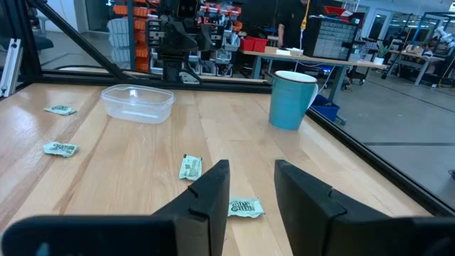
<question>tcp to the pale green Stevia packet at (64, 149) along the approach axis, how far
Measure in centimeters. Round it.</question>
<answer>23</answer>
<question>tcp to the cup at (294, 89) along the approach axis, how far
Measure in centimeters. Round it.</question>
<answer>39</answer>
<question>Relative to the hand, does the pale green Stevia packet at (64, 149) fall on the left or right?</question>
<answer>left</answer>
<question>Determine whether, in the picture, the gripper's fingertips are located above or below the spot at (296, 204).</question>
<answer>above</answer>
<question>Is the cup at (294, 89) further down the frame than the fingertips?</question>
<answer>no</answer>
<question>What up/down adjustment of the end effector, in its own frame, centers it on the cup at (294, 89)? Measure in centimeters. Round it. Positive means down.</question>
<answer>4</answer>
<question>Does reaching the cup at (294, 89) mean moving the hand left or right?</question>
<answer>right</answer>
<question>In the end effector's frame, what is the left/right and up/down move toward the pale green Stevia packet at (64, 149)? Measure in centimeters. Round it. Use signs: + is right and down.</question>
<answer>(-27, 10)</answer>
